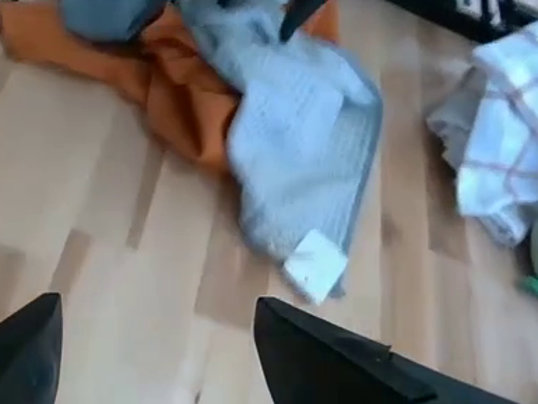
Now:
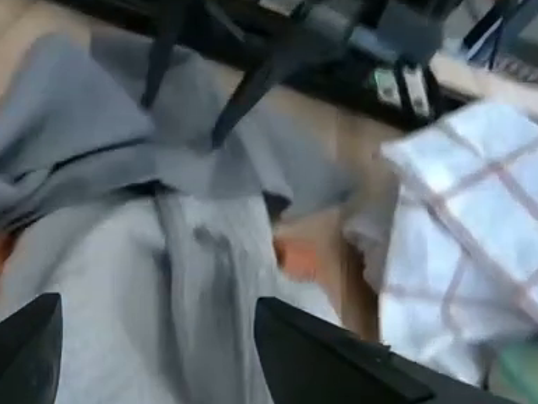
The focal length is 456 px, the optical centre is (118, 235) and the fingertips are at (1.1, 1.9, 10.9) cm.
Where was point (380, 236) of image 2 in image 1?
[464, 124]
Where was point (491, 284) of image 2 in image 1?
out of view
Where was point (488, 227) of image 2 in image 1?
out of view
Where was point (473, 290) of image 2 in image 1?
[531, 165]
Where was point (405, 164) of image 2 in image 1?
[494, 63]
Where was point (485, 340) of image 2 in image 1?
[533, 203]
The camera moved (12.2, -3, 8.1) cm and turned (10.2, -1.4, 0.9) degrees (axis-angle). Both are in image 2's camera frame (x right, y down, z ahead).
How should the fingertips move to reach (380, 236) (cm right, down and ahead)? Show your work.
In image 1: (464, 124)
Lens distortion: small
Corrected for the turn = (464, 124) rotated by (-10.2, 1.4, -0.9) degrees = (471, 201)
Parallax in x = 471 - 380 = 91 px
Pixels from centre = 471 - 118 = 353 px
Depth = (focal length * move right - pixels from centre * move ahead) / parallax = (456 * 12.2 - 353 * 8.1) / 91 = (5563.2 - 2859.3) / 91 = 2703.9 / 91 = 29.7 cm
Right of the camera = (x - centre x) * depth / focal length = (380 - 118) * 29.7 / 456 = 17.1 cm
Down from the camera = (y - centre y) * depth / focal length = (236 - 235) * 29.7 / 456 = 0.1 cm
Offset = (right, down, depth) - fingertips = (17.1, 0.1, 29.7) - (1.1, 1.9, 10.9) = (16.0, -1.8, 18.8) cm
Would closing now pinch that exact spot? no
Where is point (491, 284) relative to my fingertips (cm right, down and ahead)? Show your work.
In image 1: out of view, so can't triangulate
Depth by eye ~ 26.5 cm
Right of the camera ~ 22.0 cm
Down from the camera ~ 2.9 cm
Offset = (right, down, depth) - fingertips = (22.0, 2.9, 26.5) - (1.1, 1.9, 10.9) = (20.9, 1.0, 15.6) cm
Would closing now pinch that exact spot? no
